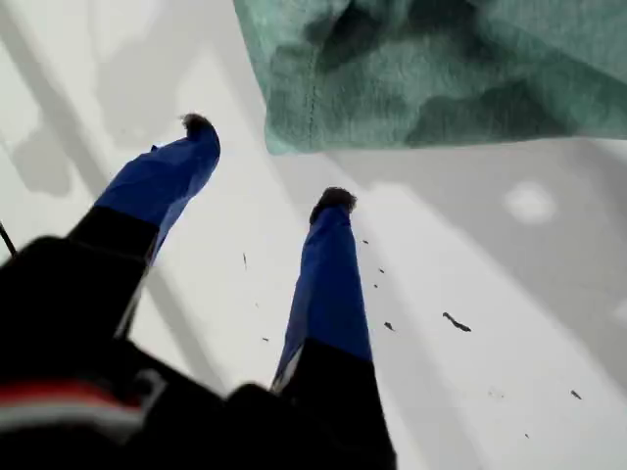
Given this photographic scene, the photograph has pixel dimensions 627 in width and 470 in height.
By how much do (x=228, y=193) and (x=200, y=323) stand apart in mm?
90

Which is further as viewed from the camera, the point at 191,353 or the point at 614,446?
the point at 191,353

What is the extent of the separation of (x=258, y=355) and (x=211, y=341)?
0.105 feet

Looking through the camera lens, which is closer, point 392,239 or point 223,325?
point 392,239

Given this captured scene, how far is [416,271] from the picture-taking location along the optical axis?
0.166 meters

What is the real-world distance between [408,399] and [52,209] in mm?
247

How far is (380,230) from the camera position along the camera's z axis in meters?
0.166

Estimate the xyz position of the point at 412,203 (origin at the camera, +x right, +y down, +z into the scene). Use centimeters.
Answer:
(3.3, -1.0, 15.5)

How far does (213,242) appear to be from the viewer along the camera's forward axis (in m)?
0.222

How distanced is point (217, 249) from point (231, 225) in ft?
0.060

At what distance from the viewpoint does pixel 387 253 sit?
169 millimetres

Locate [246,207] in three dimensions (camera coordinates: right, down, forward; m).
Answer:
(-0.027, -0.012, 0.200)

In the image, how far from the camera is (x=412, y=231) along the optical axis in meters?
0.159

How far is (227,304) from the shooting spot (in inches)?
9.30

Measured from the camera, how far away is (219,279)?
231 mm

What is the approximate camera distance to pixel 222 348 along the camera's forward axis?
260mm
